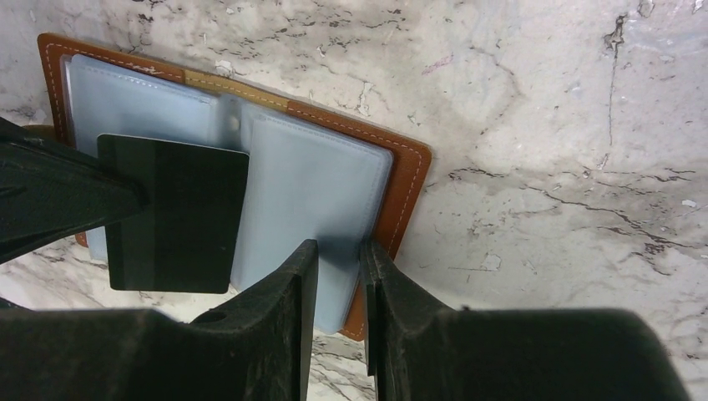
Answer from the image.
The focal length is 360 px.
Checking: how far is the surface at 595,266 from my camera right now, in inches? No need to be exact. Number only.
5
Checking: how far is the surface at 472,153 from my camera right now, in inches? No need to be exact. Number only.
5
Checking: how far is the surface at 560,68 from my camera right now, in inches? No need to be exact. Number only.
4
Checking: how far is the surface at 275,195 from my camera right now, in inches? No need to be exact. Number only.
6
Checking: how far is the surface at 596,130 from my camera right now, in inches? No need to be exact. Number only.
4
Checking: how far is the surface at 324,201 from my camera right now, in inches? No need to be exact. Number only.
6
